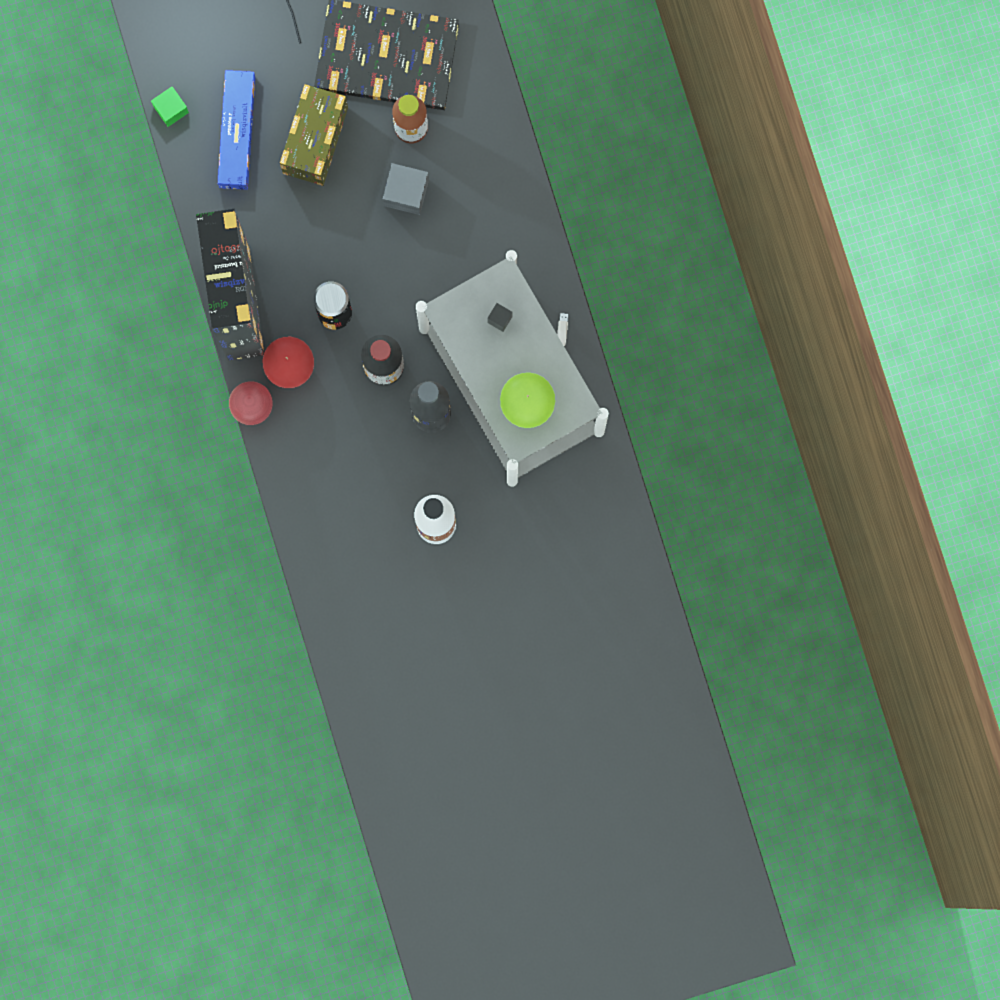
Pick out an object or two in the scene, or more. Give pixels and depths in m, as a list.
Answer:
- can [332, 305]: 5.220 m
- block [170, 106]: 5.351 m

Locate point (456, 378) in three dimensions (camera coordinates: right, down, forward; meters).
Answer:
(-0.067, -0.187, 5.330)

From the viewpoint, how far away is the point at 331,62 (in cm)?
537.6

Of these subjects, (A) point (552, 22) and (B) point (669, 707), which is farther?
(A) point (552, 22)

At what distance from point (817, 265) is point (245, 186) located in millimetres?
913

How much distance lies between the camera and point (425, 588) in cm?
530.6

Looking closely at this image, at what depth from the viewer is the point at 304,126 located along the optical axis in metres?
5.31

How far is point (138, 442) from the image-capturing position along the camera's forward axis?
5.96m

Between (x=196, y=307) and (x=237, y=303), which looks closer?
(x=237, y=303)

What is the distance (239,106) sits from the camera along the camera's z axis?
535.5cm

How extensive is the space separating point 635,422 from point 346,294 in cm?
89.3

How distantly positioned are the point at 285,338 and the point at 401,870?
32.68 inches

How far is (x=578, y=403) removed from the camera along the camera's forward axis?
16.831 feet

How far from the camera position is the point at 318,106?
5.31 metres

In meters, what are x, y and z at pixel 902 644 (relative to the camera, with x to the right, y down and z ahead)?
(0.629, 0.226, 5.406)

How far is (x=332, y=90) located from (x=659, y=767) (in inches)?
45.80

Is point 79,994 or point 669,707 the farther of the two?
point 79,994

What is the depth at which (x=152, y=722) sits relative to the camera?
590.7cm
